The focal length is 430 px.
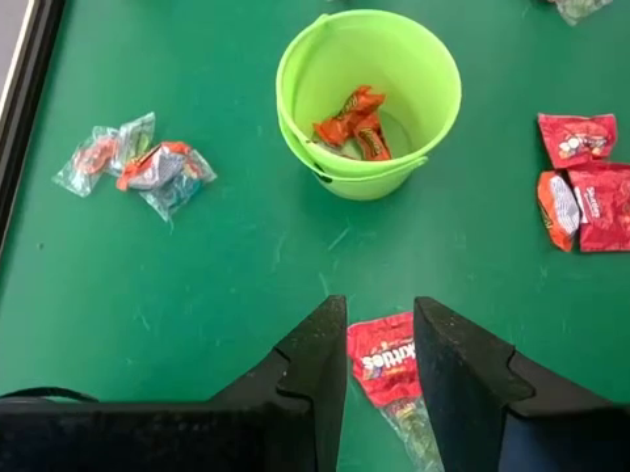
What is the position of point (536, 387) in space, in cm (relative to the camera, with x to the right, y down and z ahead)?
(3.2, 2.2, 6.0)

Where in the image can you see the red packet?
(382, 361)

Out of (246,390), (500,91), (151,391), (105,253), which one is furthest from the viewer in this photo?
(500,91)

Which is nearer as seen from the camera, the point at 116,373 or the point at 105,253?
the point at 116,373

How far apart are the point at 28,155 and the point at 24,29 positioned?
153 mm

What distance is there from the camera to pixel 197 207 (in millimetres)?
436

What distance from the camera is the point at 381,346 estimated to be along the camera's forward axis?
0.380 meters

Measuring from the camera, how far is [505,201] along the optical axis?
422 millimetres

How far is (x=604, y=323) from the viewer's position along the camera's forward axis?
1.255 ft

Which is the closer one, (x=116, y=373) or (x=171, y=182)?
(x=116, y=373)

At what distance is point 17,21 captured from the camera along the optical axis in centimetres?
157.9

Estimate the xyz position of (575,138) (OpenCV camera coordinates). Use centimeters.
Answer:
(26.9, -10.1, 41.9)

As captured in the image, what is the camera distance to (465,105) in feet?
1.497

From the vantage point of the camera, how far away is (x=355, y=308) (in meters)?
0.400

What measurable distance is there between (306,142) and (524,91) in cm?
28.9

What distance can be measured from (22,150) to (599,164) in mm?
595

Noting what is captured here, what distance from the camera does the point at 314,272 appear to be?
0.412 meters

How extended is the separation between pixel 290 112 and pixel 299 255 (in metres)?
0.135
